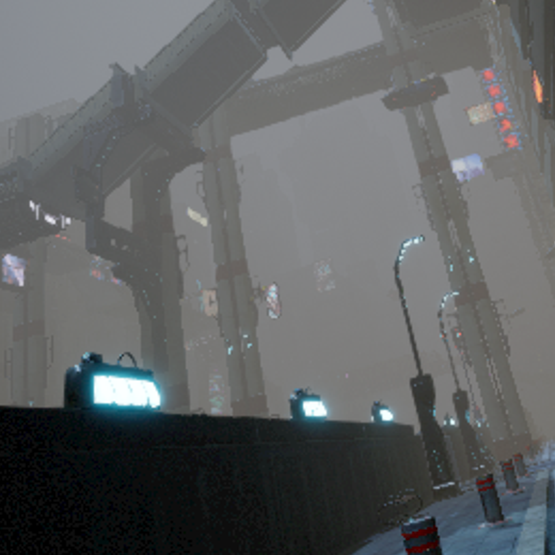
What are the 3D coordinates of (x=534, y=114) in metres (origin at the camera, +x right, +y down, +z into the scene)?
(18.05, -11.35, 44.61)

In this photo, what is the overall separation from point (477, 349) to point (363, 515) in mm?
30683

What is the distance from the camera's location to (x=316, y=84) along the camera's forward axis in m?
52.5

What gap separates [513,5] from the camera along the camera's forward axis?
2407 cm

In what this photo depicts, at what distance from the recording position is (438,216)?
4458cm

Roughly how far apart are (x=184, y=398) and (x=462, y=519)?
26.2m

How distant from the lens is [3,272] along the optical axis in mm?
51829

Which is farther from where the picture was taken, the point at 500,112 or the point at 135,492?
the point at 500,112

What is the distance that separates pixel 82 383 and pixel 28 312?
50136 millimetres

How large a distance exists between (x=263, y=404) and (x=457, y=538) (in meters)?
37.8

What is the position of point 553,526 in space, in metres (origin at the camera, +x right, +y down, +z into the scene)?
(3.17, 2.72, 8.07)

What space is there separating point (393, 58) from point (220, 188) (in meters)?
15.9

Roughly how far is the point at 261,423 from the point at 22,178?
28.8 meters

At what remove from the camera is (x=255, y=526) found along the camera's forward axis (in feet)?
29.6

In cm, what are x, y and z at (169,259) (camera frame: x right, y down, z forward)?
(-546, -137, 3868)

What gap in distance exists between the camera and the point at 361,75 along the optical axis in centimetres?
5218

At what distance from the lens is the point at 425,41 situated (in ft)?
161

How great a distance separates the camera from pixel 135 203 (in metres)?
40.2

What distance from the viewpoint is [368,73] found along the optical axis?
171 feet
